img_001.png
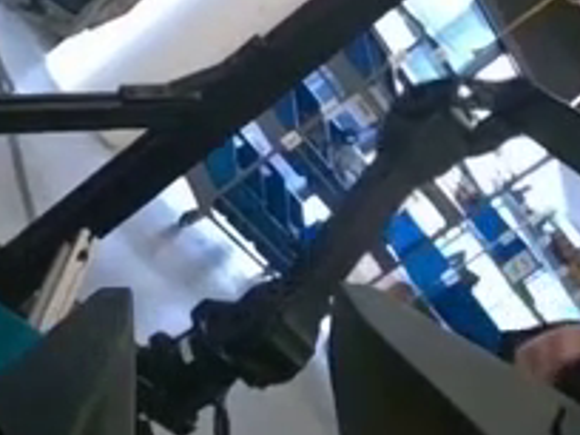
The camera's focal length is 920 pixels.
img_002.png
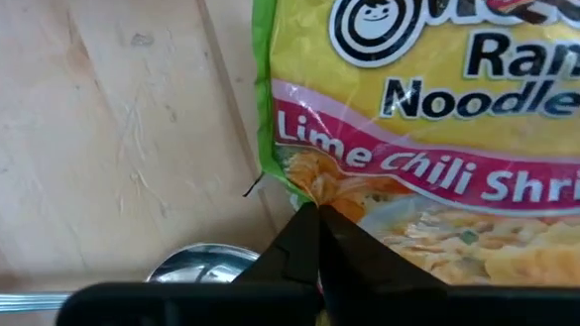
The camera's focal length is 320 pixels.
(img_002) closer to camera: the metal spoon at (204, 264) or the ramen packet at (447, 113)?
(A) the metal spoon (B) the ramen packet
B
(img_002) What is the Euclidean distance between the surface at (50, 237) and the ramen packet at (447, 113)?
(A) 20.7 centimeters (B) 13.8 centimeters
B
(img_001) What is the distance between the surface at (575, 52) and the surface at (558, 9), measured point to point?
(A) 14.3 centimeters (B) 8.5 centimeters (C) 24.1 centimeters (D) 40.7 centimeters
C
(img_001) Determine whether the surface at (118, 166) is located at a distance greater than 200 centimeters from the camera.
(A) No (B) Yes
A
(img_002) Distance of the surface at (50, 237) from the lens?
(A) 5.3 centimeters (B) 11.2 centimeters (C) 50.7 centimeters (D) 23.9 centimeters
B
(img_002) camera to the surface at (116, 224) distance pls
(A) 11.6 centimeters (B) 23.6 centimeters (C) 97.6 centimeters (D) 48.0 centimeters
A
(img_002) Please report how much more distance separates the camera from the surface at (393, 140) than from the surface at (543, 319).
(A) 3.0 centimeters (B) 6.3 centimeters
B
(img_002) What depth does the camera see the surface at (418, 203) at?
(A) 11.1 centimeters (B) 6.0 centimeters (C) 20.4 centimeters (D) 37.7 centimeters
A
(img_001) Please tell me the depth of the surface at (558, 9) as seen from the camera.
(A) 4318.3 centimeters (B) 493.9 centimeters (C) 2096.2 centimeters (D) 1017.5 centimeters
B
